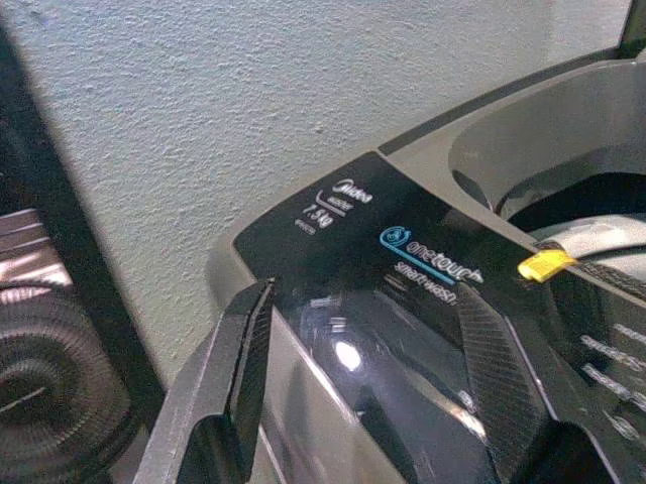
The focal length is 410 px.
From where the camera is, is the point at column 550, row 43 the more distant one compared to the black control panel at column 405, row 261?
yes

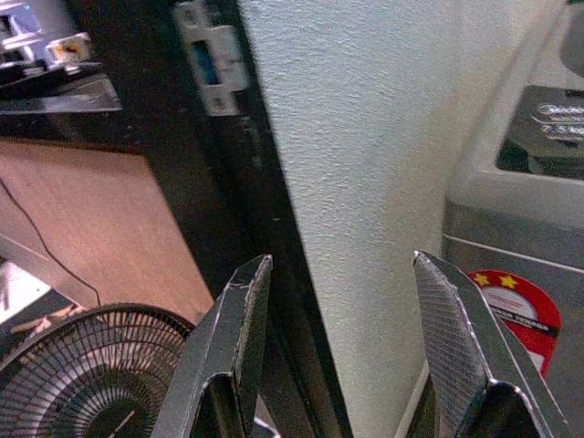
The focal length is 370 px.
From where the camera is, is the white wall at column 366, row 137 the more distant one compared to the point at column 382, row 318?
no

